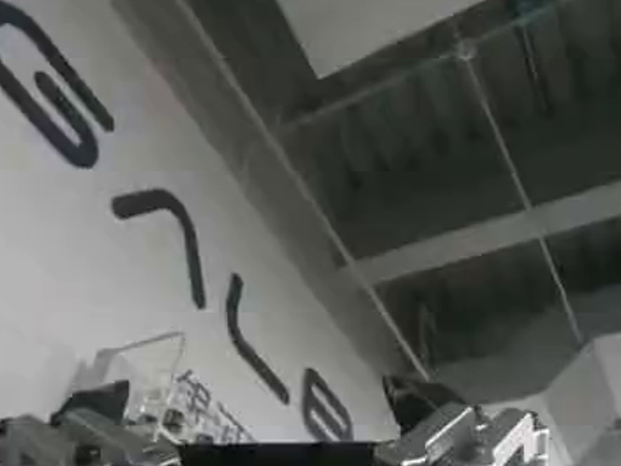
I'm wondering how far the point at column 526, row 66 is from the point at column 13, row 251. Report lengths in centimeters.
Around 78.2 centimeters.
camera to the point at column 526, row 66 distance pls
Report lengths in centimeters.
That's 93.4 centimeters.
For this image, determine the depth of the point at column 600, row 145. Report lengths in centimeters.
Close to 95.6 centimeters.
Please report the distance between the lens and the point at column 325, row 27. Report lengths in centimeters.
Roughly 79.8 centimeters.
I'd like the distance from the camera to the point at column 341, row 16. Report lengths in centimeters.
78.5 centimeters.
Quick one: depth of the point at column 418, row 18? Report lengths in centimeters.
The point at column 418, row 18 sits about 77.8 centimeters away.
